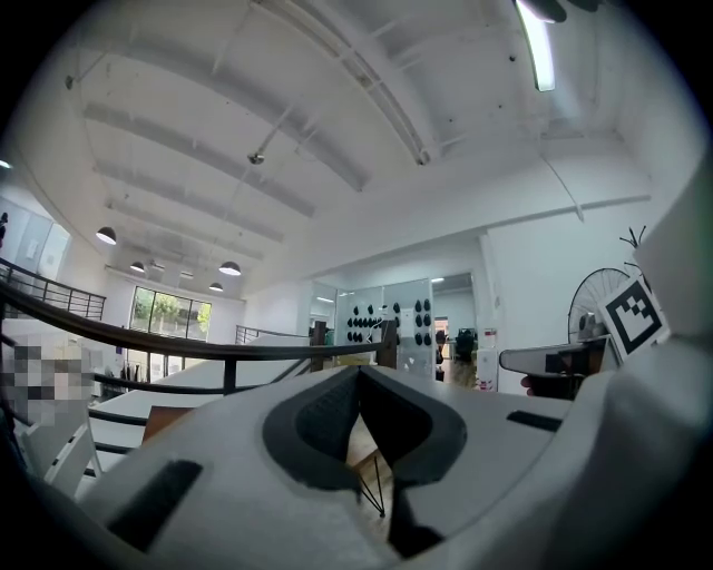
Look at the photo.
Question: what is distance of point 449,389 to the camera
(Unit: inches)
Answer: 2.6 inches

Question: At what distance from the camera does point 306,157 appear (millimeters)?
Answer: 2227 millimeters

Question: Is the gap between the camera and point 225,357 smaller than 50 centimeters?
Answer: No

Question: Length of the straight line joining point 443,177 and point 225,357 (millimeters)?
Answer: 2827 millimeters

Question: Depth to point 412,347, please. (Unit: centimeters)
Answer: 351.5 centimeters

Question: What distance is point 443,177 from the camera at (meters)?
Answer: 1.883 meters

